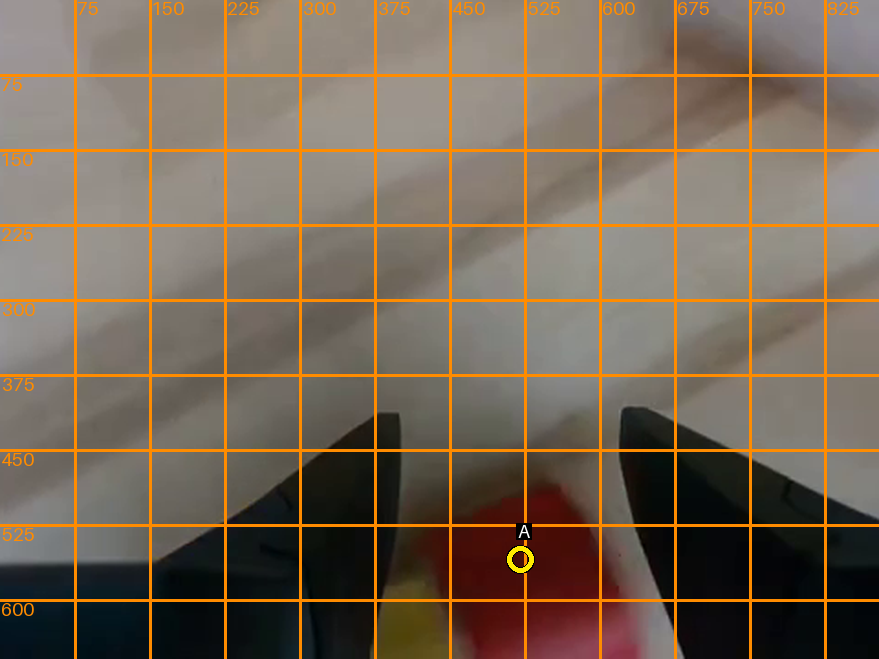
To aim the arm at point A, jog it 2 millimetres to the right and 17 millimetres down.
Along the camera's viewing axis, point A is 103 millimetres out.
